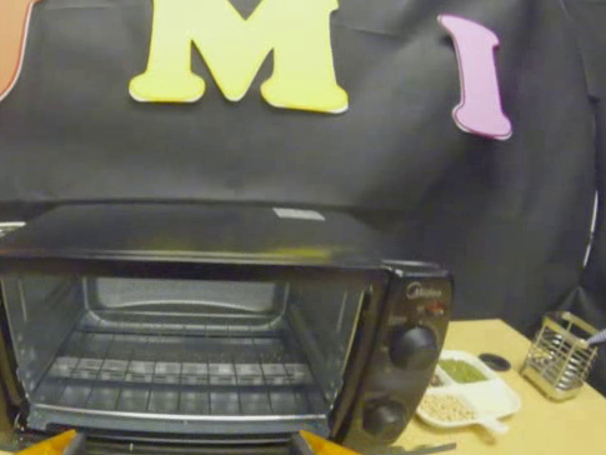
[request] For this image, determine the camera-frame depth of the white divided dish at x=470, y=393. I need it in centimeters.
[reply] The camera is 41.0 cm from the white divided dish at x=470, y=393.
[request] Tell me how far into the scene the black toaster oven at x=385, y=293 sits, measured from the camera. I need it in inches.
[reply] The black toaster oven at x=385, y=293 sits about 10.4 in away.
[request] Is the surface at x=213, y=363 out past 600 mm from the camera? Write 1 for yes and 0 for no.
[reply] 0
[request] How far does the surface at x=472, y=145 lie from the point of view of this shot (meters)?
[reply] Approximately 0.733 m.
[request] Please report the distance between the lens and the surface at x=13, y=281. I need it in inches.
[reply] 8.8 in or so.
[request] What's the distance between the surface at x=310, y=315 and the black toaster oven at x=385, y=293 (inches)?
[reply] That's roughly 5.6 in.
